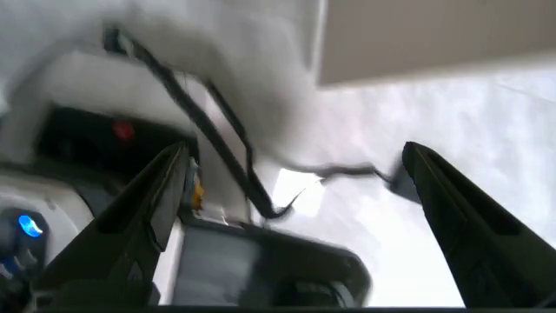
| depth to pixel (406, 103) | 72.1 cm. |
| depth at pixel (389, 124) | 73.4 cm. |
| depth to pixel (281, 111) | 73.4 cm. |
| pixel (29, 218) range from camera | 31.0 cm. |
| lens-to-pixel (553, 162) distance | 73.7 cm. |
